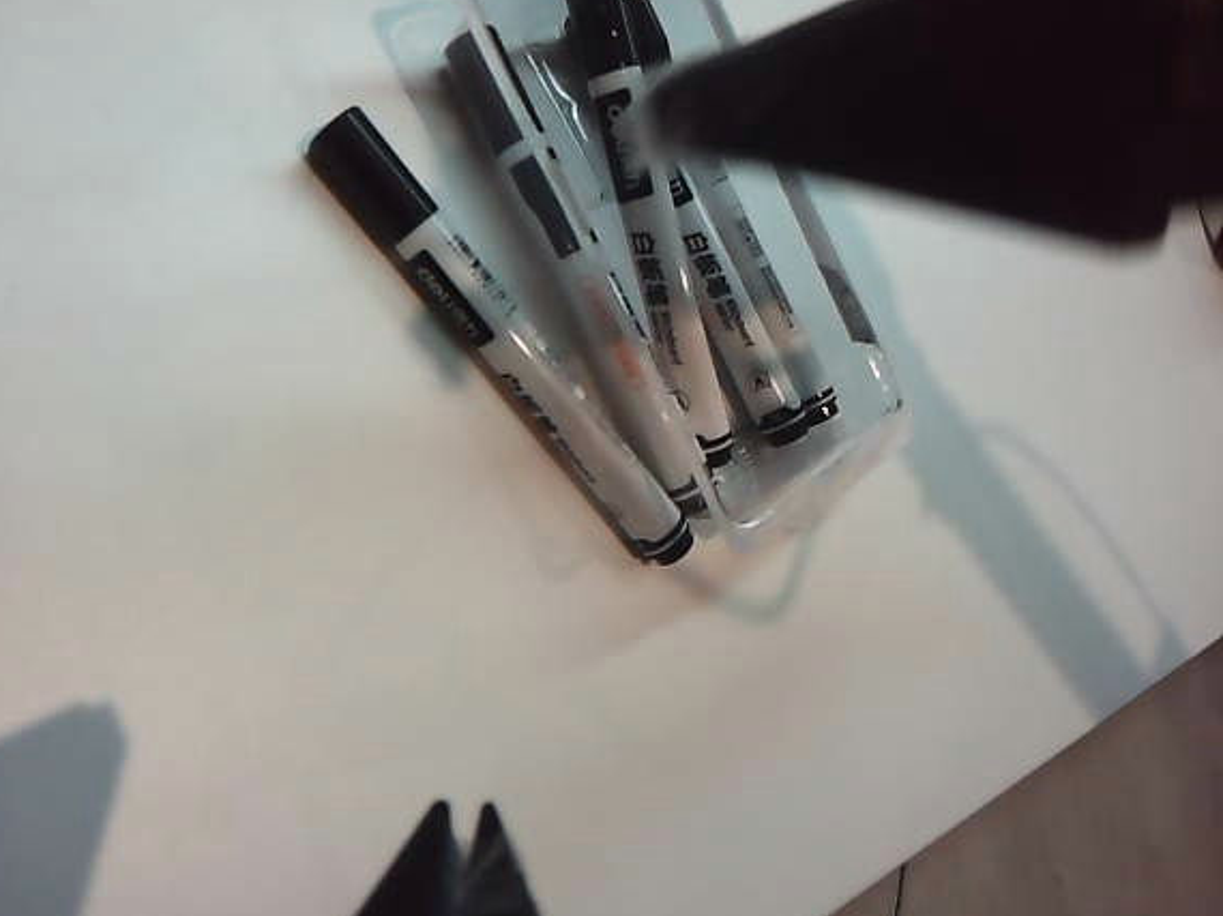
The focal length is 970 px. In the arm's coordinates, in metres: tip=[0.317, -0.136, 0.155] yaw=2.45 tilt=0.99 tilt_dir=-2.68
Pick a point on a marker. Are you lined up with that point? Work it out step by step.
Marker: pixel (348, 155)
Spot straight below the gripper: (172, 824)
Offset right in the picture ≈ 0.012 m
Offset up in the picture ≈ 0.152 m
Picture right, in the arm's axes = (cos(yaw), sin(yaw)) = (cos(2.45), sin(2.45)) = (-0.770, 0.638)
Picture up, in the arm's axes = (-sin(yaw), cos(yaw)) = (-0.638, -0.770)
Move = offset right · picture right + offset up · picture up = 0.012 · (-0.770, 0.638) + 0.152 · (-0.638, -0.770) = (-0.106, -0.109) m
Goal = tip + move = (0.317, -0.136) + (-0.106, -0.109) = (0.211, -0.245) m
Length of the move = √((-0.106)² + (-0.109)²) = 0.152 m
Lined up (within 0.02 m)? 0.152 ≥ 0.02, so no
